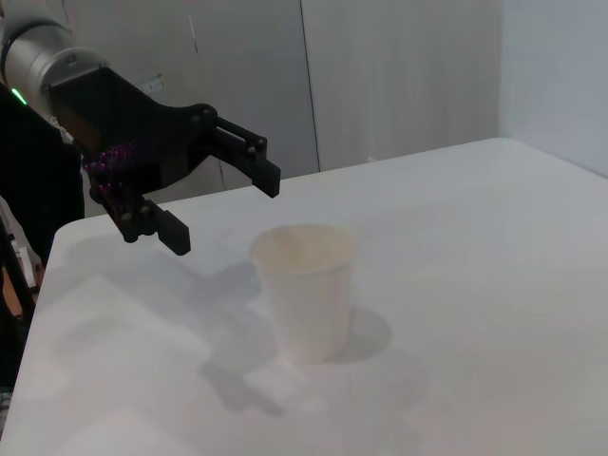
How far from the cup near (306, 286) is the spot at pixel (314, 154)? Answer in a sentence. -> It comes to 1492 mm.
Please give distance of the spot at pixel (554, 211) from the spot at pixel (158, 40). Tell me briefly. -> Roughly 1298 mm.
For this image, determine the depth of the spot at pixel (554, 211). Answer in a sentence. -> It's about 610 mm away.
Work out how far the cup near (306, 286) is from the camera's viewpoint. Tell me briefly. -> 375 mm or so.
